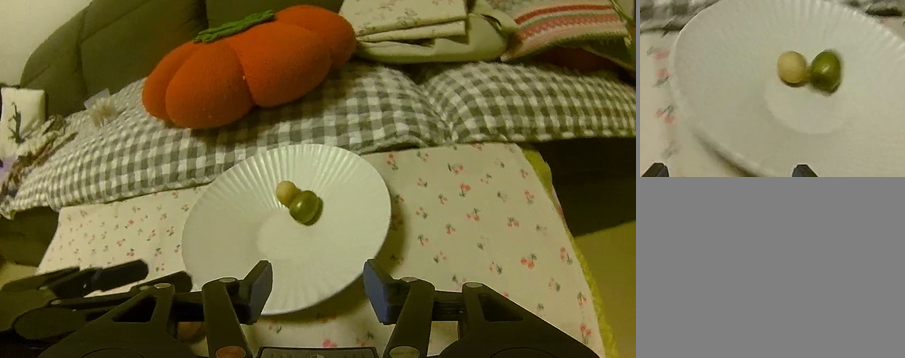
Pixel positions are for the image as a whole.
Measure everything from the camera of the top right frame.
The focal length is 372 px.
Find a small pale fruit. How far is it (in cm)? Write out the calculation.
Position in the image: (791, 67)
Edges: (792, 50), (792, 86)
Span in pixels = 86 - 50 = 36 px
Actual span ≈ 2.9 cm
Depth = focal length * actual span / span in pixels = 372 * 2.9 / 36 = 30.0 cm
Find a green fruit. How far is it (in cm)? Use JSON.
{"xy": [826, 70], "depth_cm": 28.8}
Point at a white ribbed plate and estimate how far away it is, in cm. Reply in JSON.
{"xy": [860, 144], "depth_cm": 25.2}
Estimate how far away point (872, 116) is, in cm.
27.8
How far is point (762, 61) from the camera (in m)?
0.310
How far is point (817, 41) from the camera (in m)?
0.329
